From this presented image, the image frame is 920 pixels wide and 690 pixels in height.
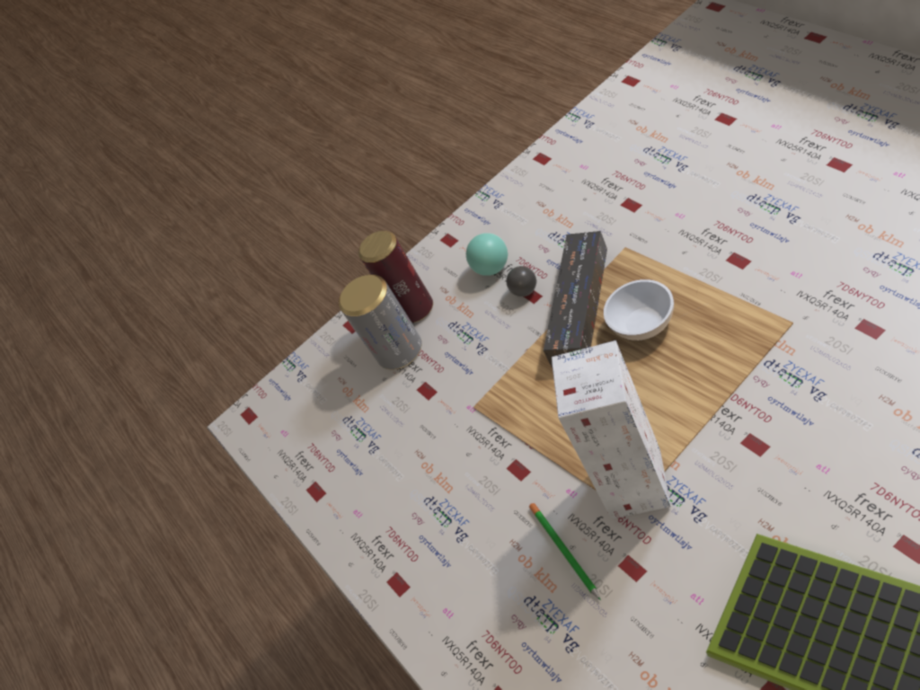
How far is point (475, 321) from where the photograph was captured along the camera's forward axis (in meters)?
1.323

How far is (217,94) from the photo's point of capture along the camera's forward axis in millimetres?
3407

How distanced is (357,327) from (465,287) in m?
0.183

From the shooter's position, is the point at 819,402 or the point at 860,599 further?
the point at 819,402

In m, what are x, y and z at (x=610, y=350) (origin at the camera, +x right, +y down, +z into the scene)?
(0.142, 0.006, 0.952)

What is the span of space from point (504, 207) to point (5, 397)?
6.340 feet

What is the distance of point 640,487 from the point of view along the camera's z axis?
1.022 m

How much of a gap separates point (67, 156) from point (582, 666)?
310.2 centimetres

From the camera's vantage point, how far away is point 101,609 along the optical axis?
7.231 feet

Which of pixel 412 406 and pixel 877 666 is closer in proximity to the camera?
pixel 877 666

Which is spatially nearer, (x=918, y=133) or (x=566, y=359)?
(x=566, y=359)

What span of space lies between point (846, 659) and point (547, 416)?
42.6cm

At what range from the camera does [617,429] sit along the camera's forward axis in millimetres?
943

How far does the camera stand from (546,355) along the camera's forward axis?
47.44 inches

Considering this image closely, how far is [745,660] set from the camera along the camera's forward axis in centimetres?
91.9

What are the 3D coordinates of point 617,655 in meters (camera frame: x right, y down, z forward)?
(0.153, 0.302, 0.980)

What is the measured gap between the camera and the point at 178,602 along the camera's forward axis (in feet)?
7.015
